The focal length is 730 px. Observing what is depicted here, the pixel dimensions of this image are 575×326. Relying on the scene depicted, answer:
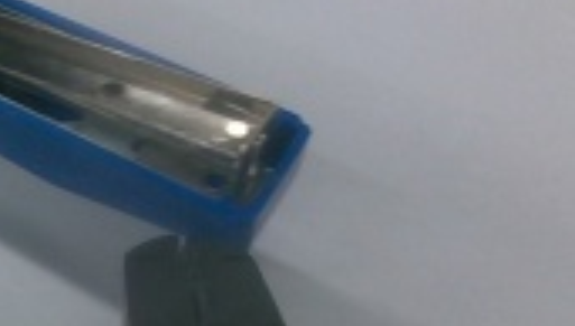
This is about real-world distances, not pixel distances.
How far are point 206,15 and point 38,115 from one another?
0.270 feet

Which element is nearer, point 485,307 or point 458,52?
point 485,307

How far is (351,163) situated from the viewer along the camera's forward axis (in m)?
0.170

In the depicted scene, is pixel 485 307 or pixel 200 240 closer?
pixel 200 240

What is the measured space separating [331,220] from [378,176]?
1.7 cm

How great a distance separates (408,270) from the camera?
0.155m

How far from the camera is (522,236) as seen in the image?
0.165 metres

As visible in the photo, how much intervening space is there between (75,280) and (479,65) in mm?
113

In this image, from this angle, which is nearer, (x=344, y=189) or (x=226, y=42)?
(x=344, y=189)

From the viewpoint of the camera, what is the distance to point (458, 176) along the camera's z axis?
0.173 metres

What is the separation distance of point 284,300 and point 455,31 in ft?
0.302

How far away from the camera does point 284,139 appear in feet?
0.401

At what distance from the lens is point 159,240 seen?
0.113 meters

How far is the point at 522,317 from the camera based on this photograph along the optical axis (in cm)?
15.3

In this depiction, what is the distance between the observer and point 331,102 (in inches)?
7.08

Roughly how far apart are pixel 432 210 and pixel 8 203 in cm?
9.0

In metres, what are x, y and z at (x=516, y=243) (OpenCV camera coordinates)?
(0.046, 0.017, 0.164)

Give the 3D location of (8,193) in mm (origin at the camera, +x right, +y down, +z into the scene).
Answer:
(-58, 6, 147)

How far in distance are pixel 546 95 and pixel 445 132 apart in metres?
0.029

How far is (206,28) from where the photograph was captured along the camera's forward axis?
189 mm

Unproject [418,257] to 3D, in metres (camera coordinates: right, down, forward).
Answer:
(0.026, 0.019, 0.157)

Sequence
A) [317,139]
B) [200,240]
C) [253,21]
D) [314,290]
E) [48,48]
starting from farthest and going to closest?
[253,21] → [317,139] → [314,290] → [48,48] → [200,240]

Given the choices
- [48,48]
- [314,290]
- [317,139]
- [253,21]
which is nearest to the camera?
[48,48]
